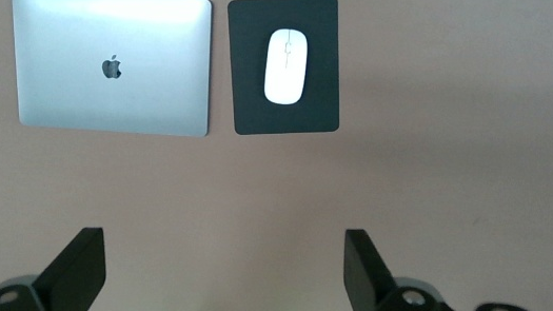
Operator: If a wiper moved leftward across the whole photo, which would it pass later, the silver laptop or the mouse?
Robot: the silver laptop
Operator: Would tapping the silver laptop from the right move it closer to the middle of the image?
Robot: no
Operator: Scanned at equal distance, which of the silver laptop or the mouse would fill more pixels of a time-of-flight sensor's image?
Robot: the silver laptop
